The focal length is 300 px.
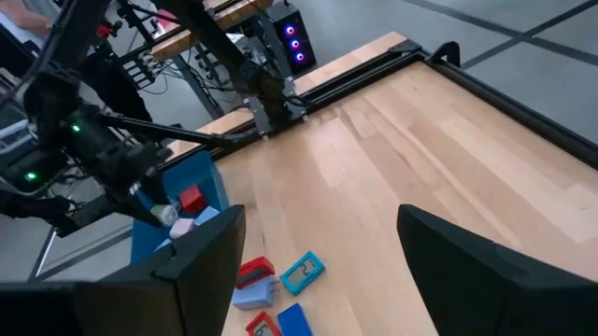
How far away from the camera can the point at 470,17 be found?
7.824 feet

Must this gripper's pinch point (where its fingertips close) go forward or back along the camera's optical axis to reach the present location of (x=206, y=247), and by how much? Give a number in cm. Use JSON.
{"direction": "back", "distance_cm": 3.8}

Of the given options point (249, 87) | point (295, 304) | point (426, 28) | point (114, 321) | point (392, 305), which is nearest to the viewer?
point (114, 321)

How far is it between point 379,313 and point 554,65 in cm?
208.2

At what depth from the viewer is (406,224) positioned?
100mm

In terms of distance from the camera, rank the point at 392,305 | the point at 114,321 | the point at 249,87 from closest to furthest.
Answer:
1. the point at 114,321
2. the point at 392,305
3. the point at 249,87

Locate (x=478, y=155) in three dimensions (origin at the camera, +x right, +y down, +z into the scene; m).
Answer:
(0.298, -0.017, 0.496)

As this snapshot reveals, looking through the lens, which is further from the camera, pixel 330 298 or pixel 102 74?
pixel 102 74

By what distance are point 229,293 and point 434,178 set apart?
477 millimetres

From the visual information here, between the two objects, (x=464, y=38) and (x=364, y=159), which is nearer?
(x=364, y=159)

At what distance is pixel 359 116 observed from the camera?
677mm

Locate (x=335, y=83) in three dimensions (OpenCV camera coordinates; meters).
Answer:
(0.097, -0.210, 0.772)

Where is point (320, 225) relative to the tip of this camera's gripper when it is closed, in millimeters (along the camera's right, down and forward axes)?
(27, 83, 408)

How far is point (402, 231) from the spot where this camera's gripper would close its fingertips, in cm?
2.6

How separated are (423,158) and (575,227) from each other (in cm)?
22.1

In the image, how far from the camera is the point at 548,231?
1.262ft

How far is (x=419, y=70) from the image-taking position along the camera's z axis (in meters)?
0.708

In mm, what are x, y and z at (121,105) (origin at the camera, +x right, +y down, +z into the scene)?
(-1185, -411, 2034)

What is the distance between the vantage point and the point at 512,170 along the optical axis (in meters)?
0.457

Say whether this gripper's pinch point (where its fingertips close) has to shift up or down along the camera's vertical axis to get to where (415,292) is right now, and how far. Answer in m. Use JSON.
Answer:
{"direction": "down", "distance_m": 0.146}

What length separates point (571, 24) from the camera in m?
1.924

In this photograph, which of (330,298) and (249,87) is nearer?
(330,298)

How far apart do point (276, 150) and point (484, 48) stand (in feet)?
6.796

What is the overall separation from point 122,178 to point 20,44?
0.314 metres

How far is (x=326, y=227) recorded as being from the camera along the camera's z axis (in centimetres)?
51.1

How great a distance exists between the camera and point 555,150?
1.490ft

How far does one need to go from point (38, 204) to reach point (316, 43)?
2784mm
